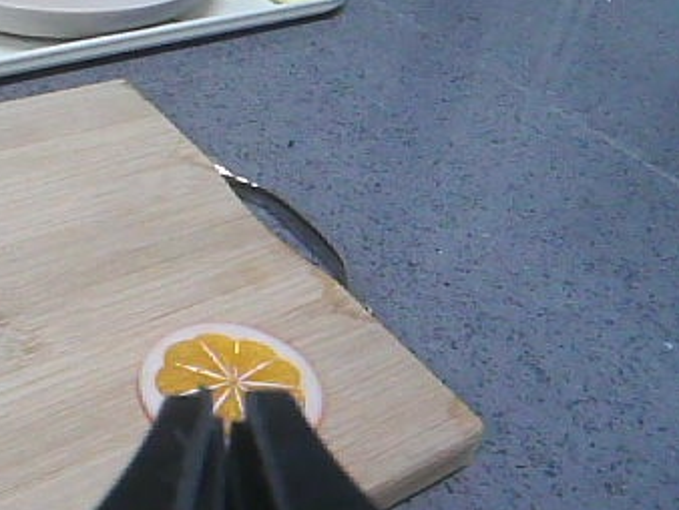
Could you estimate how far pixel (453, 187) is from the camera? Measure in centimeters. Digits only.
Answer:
45.8
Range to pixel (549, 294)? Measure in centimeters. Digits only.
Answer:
41.1
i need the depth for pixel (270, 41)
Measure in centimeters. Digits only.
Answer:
54.4
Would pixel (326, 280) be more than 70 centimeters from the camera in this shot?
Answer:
nope
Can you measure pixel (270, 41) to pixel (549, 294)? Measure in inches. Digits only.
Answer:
8.9
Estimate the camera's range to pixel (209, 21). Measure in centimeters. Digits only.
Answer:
51.6
